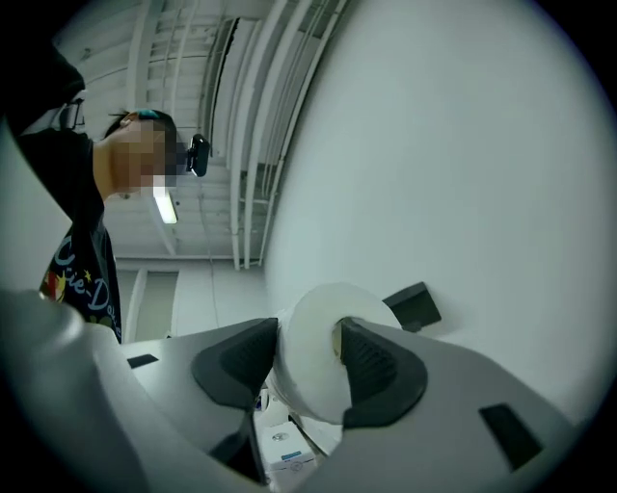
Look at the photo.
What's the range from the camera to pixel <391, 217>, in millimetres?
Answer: 376 millimeters
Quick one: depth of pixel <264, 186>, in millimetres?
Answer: 1582 millimeters
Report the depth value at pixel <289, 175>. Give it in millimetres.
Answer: 1295 millimeters
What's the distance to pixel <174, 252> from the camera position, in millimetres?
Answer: 2046 millimeters
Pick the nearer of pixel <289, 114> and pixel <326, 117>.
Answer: pixel <326, 117>
